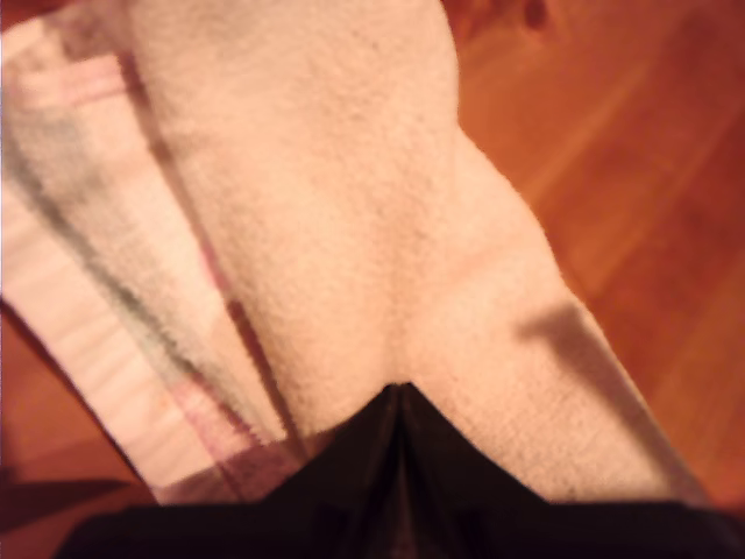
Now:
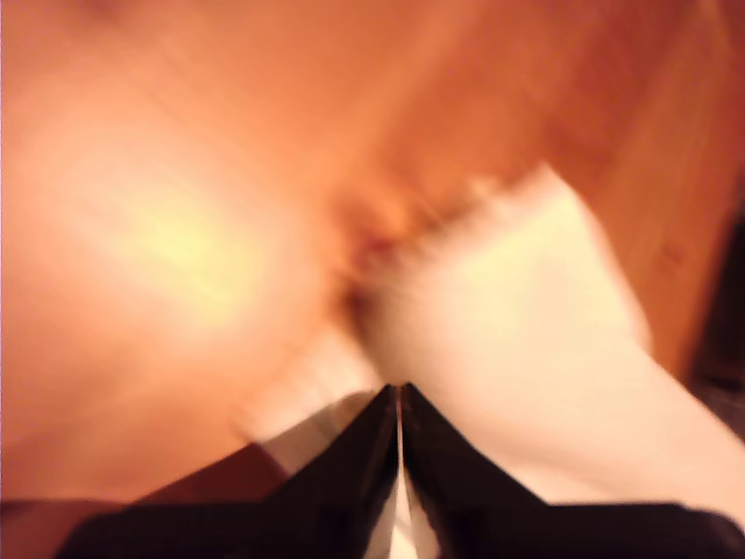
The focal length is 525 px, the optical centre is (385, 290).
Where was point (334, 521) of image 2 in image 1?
on the gripper
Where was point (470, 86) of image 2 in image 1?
[626, 148]
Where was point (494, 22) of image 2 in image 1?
[650, 87]
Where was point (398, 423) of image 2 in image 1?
on the gripper
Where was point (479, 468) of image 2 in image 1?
on the gripper
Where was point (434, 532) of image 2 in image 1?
on the gripper
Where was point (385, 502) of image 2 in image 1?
on the gripper
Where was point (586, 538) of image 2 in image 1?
on the gripper
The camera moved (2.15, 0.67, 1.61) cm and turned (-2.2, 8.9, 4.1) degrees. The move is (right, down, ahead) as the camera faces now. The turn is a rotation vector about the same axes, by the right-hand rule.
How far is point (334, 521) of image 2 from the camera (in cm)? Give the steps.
Same point in image 1: it moves with the camera, so can't triangulate
Estimated depth ~ 6.5 cm
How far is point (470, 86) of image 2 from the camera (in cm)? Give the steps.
Same point in image 1: (626, 148)
Lens distortion: small
With the camera's turn undone = (626, 148) rotated by (2.2, -8.9, -4.1) degrees = (525, 121)
Disparity in x = 525 - 470 = 55 px
Pixels from centre = 525 - 385 = 140 px
Depth = (focal length * move right - pixels from centre * move ahead) / disparity = (525 * 2.15 - 140 * 1.61) / 55 = (1128.75 - 225.4) / 55 = 903.35 / 55 = 16.4 cm
